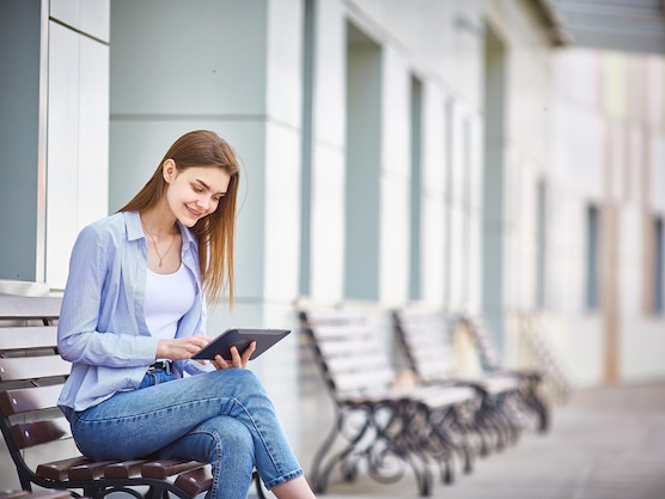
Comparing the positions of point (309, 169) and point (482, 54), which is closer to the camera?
point (309, 169)

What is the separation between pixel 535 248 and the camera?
26.9 metres

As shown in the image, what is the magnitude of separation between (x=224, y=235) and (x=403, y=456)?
191 inches

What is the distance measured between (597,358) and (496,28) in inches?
507

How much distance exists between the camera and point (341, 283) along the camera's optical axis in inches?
508

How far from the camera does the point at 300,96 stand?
11.4 meters

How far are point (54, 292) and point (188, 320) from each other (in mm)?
1313

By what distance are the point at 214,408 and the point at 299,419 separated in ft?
18.2

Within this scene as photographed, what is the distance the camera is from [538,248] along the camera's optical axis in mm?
27963

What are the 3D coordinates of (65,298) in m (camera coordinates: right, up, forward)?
(-0.76, -0.14, 5.78)

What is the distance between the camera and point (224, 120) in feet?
33.7

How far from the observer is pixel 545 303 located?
28.5m

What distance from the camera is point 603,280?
118 feet

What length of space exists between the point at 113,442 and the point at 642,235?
3318 cm

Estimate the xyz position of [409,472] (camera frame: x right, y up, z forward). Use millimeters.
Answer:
(482, -1389, 12652)

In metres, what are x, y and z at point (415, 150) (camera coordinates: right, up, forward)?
(0.70, 0.83, 16.97)

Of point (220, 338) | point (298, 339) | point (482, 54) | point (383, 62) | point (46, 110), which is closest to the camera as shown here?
point (220, 338)

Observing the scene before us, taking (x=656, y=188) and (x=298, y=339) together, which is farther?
(x=656, y=188)

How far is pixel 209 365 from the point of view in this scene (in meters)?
6.42

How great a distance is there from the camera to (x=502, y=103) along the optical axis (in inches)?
931

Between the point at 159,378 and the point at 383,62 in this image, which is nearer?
the point at 159,378

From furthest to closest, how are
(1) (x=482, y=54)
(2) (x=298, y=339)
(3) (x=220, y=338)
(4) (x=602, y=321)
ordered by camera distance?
1. (4) (x=602, y=321)
2. (1) (x=482, y=54)
3. (2) (x=298, y=339)
4. (3) (x=220, y=338)

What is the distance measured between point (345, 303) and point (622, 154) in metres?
24.5
